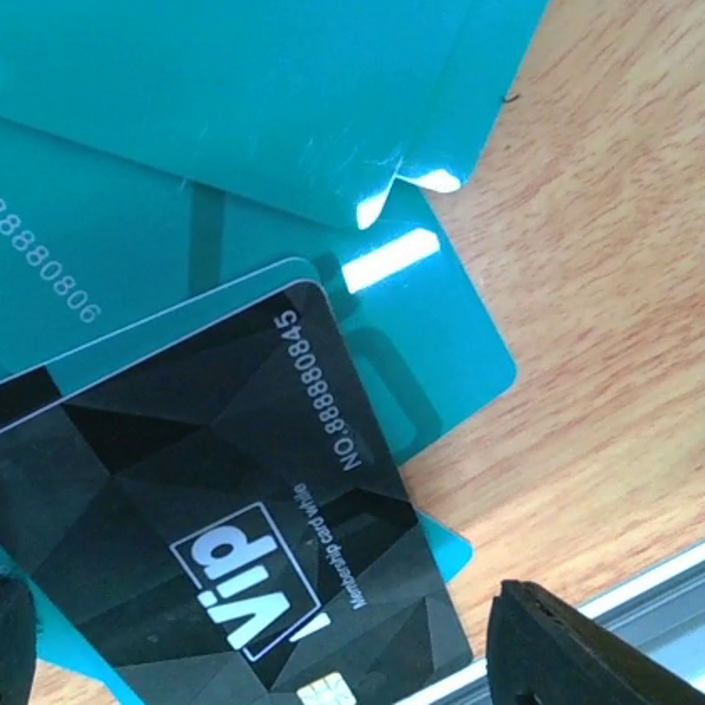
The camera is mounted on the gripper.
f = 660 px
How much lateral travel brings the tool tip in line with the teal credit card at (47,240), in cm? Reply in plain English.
The left/right displacement of the teal credit card at (47,240) relative to the tool tip is 2.4 centimetres to the left.

